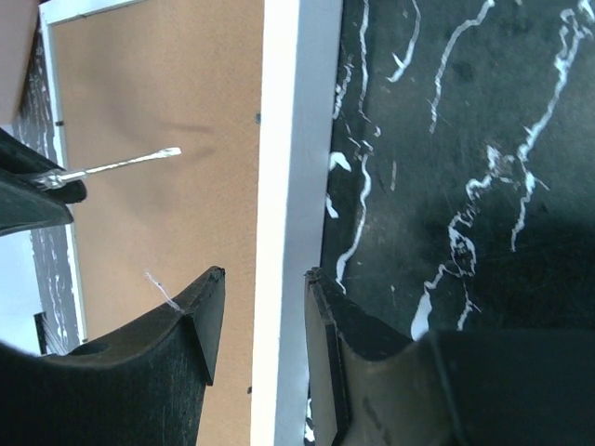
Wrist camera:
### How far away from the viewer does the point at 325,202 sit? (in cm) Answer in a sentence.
The range from the camera to the point at 325,202 is 18.7 centimetres.

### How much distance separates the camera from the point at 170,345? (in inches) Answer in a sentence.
The distance from the camera to the point at 170,345 is 3.1 inches.

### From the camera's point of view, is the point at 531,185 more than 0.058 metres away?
Yes

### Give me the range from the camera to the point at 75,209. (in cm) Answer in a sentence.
In this image, the depth of the point at 75,209 is roughly 40.1 centimetres.

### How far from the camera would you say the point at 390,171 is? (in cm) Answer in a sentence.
The point at 390,171 sits 16.0 centimetres from the camera.

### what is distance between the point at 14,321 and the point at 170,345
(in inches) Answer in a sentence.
The estimated distance from the point at 170,345 to the point at 14,321 is 34.1 inches.

